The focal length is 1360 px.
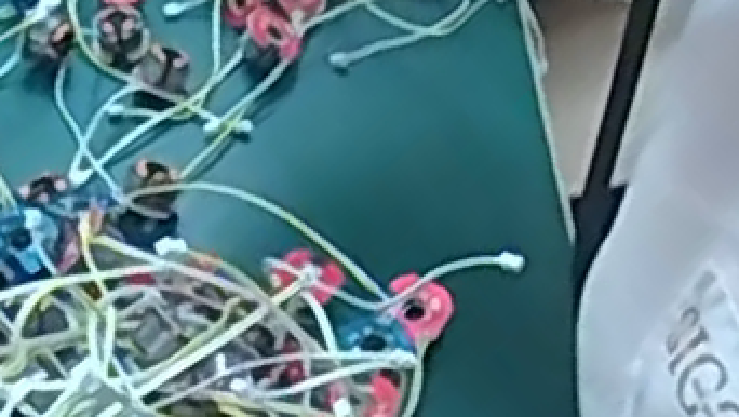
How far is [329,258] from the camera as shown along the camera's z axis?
39.4 cm

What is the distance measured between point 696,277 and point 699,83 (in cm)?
3.9

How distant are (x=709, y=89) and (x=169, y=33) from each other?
273 millimetres

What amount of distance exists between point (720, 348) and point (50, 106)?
27.3cm

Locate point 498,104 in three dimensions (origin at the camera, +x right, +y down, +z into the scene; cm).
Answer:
(4.6, -3.7, 48.9)

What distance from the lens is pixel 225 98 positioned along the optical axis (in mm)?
465

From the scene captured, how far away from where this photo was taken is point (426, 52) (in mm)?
498

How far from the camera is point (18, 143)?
1.475 feet

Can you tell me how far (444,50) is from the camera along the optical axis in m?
0.496

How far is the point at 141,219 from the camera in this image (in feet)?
1.354

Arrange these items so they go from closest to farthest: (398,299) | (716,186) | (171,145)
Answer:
(716,186) → (398,299) → (171,145)

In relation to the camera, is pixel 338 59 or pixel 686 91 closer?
pixel 686 91

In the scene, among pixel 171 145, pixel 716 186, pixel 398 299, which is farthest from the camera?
pixel 171 145

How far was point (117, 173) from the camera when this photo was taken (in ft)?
1.426

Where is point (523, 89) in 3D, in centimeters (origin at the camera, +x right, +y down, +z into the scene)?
(5.6, -4.3, 49.2)

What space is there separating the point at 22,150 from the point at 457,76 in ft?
0.513

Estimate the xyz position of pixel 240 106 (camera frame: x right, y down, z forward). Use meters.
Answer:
(-0.043, -0.034, 0.455)

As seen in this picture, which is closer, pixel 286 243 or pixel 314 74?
pixel 286 243

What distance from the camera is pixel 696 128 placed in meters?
0.270

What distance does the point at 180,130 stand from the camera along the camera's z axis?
17.77 inches

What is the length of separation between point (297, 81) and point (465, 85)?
61 mm

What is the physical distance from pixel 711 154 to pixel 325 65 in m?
0.241
